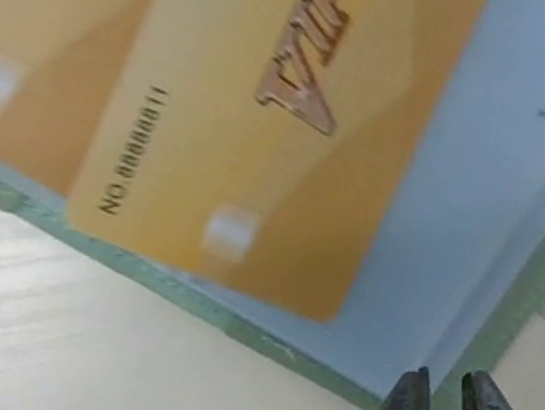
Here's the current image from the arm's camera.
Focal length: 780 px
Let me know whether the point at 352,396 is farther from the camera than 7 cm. yep
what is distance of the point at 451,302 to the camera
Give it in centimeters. 17 cm
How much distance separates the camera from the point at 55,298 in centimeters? 16 cm
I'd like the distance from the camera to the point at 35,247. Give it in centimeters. 16 cm
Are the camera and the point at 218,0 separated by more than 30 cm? nope
